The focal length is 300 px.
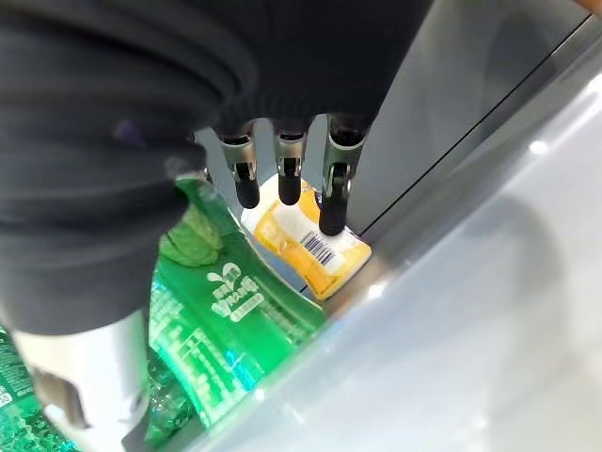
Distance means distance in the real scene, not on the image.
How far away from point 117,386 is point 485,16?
0.406 meters

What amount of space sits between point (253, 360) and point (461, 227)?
0.244 feet

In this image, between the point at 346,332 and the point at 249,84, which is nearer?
the point at 249,84

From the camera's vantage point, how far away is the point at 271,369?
0.267 ft

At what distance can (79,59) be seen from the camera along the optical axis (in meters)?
0.038

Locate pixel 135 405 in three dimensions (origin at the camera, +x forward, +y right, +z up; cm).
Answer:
(6.5, -3.3, -3.6)

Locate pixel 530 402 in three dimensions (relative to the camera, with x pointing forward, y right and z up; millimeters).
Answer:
(97, 80, -53)

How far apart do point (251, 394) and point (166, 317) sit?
3.4 cm

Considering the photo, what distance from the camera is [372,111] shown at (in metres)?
0.085

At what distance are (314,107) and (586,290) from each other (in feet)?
0.264

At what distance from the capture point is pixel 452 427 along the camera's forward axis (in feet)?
0.345

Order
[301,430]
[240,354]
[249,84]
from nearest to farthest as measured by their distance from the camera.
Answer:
[249,84], [240,354], [301,430]

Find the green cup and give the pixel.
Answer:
(224,325)

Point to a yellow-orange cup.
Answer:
[308,243]

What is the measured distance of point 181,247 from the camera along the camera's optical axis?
0.313 ft

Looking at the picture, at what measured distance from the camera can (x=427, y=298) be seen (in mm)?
95

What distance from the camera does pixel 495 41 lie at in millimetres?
291

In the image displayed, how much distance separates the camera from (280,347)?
0.082 m

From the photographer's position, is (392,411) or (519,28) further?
(519,28)
